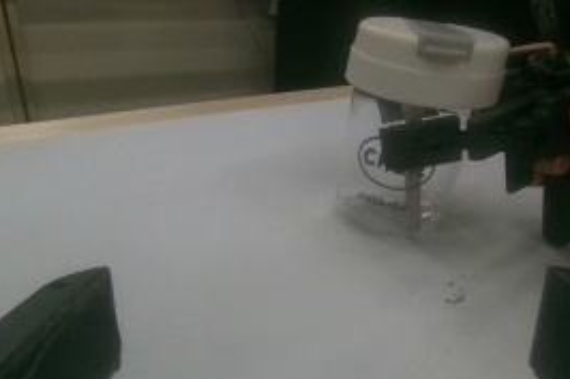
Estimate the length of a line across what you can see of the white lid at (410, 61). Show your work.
Real size ≈ 7.5 cm
Opposite edges: (351, 53), (501, 74)
Apparent size = √((501 − 351)² + (74 − 53)²) = 151 px
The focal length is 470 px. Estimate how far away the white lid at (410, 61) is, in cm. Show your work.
Distance from the camera = focal length × real size / apparent size = 470 × 7.5 / 151 = 23.3 cm
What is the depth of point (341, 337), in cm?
21.0
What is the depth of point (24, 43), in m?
1.253
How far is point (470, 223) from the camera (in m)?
0.314
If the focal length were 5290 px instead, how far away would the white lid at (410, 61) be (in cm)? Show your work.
Distance from the camera = focal length × real size / apparent size = 5290 × 7.5 / 151 = 262.7 cm
